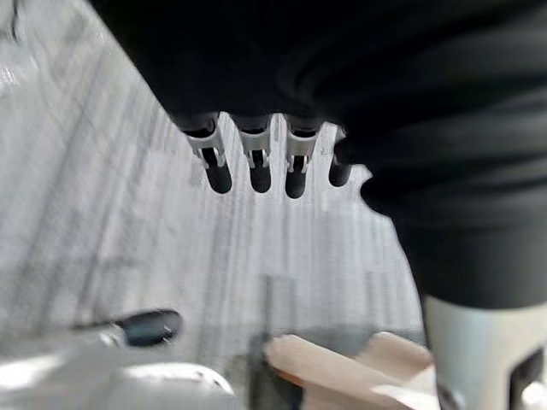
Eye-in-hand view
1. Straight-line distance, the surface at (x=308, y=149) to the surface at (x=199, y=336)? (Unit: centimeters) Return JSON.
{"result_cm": 54.6}
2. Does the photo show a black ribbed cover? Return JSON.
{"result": true}
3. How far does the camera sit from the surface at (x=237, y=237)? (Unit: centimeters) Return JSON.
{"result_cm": 65.4}
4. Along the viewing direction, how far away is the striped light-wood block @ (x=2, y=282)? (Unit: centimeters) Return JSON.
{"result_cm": null}
